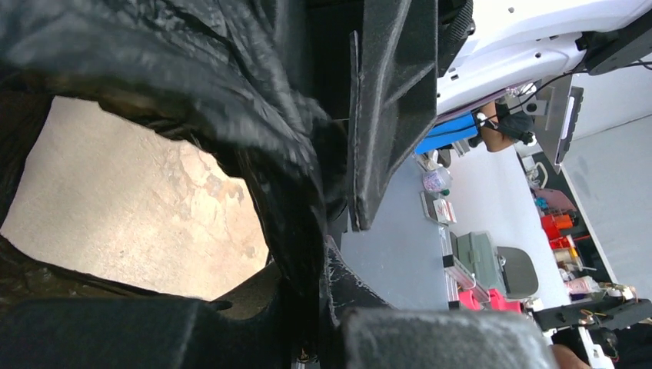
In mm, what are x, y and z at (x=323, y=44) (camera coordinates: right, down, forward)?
(-3, -61, 140)

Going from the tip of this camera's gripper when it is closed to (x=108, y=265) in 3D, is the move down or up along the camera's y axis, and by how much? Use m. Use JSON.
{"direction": "down", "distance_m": 0.030}

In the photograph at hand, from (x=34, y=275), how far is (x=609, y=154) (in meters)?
3.63

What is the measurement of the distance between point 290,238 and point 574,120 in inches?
29.42

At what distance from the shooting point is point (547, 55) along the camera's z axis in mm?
334

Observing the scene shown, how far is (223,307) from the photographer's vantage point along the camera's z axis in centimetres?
7.3

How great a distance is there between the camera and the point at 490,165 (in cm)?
306.3

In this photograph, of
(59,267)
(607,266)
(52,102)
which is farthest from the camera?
(607,266)

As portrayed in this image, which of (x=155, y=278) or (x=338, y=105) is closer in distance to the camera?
(x=338, y=105)

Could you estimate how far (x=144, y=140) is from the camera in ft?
0.94

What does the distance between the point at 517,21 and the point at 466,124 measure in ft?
1.92

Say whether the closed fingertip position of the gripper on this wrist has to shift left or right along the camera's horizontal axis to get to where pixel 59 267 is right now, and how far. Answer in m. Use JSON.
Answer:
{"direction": "left", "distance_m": 0.167}

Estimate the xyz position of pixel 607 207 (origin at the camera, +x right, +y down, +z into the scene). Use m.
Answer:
(2.151, 0.157, 2.543)

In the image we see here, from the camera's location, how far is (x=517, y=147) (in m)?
3.17

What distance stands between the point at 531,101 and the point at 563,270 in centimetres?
215.3

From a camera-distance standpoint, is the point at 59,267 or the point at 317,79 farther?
the point at 59,267

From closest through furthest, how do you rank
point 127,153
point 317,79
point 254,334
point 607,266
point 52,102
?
point 254,334, point 317,79, point 52,102, point 127,153, point 607,266

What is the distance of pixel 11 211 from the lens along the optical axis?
7.89 inches

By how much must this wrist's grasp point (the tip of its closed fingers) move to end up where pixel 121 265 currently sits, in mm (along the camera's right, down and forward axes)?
(-146, 32, 91)

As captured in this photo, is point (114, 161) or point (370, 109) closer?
point (370, 109)

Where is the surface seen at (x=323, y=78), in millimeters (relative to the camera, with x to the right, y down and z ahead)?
(-3, -49, 146)

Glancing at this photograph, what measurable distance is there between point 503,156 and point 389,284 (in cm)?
299.3

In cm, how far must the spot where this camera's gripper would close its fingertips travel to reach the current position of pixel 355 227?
6.1

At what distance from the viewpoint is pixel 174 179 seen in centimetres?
29.7

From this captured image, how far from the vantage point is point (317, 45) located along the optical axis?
140 mm

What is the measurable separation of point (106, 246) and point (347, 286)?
22.1 centimetres

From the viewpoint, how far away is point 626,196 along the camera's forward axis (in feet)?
8.28
